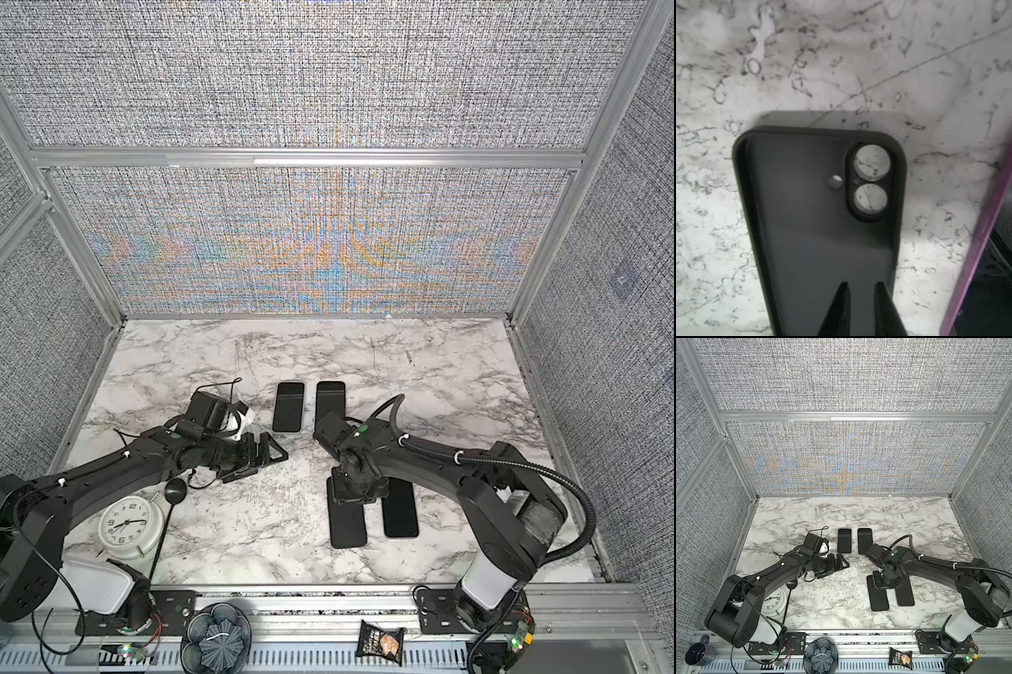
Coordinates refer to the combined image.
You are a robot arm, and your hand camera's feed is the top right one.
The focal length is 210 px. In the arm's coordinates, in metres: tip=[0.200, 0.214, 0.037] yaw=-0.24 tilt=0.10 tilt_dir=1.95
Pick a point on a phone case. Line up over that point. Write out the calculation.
Phone case: at (818, 248)
Spot straight below the gripper: (863, 254)
Offset right in the image ≈ -0.024 m
Offset up in the image ≈ 0.003 m
Image right, in the arm's axes = (cos(yaw), sin(yaw)) = (cos(-0.24), sin(-0.24)) = (0.971, -0.238)
Image up, in the arm's axes = (-sin(yaw), cos(yaw)) = (0.238, 0.971)
Move = offset right * image right + offset up * image up = -0.024 * (0.971, -0.238) + 0.003 * (0.238, 0.971) = (-0.023, 0.009) m
New position = tip + move = (0.200, 0.214) + (-0.023, 0.009) = (0.177, 0.223) m
Length of the move = sqrt((-0.023)^2 + 0.009^2) = 0.025 m
Lined up before moving (within 0.02 m)? 0.025 >= 0.02, so no
